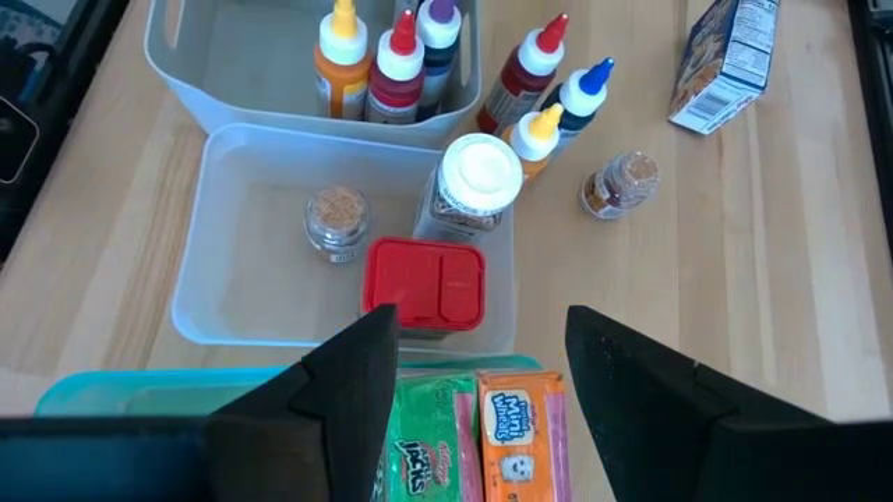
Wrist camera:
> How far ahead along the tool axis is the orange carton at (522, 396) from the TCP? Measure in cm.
6.5 cm
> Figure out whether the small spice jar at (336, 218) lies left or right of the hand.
left
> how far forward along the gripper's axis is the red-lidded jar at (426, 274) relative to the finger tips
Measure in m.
0.129 m
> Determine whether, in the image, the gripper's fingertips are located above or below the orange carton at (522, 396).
above
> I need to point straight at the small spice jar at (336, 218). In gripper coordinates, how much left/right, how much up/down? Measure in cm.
7.4 cm to the left / 2.1 cm down
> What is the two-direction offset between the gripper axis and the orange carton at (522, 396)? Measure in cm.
2.3 cm to the right / 7.3 cm down
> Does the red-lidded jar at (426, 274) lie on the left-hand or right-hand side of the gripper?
left
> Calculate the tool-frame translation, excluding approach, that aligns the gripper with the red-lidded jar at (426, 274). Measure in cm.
2.0 cm to the left / 4.3 cm down
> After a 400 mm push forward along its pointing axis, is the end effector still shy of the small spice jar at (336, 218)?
no
